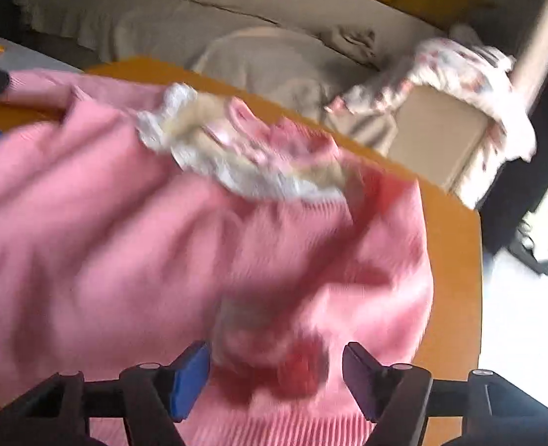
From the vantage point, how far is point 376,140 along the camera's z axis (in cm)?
94.5

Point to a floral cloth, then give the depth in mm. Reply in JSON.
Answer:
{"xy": [468, 71], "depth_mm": 747}

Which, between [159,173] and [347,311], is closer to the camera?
[347,311]

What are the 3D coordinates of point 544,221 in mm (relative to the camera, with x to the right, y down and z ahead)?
(1362, -49, 1501)

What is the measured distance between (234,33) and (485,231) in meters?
1.248

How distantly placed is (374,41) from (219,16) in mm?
619

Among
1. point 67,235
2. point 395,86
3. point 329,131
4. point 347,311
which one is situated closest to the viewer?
point 347,311

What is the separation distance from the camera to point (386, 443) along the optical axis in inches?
2.21

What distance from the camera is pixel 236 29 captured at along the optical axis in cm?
118.0

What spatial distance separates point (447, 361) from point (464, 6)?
1.592 metres

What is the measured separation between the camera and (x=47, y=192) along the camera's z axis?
9.32 inches

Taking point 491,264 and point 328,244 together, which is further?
point 491,264

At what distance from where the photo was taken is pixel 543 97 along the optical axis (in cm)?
99.9

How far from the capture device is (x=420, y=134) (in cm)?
88.5

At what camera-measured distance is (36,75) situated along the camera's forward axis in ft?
1.313

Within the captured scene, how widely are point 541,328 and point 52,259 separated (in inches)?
66.14

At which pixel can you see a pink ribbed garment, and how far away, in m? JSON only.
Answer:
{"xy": [98, 234], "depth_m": 0.231}

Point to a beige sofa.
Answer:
(221, 2)

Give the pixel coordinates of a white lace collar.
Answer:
(221, 165)

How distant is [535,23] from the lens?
2.712 feet

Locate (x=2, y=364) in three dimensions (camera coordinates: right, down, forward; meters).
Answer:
(-0.151, 0.073, 0.152)
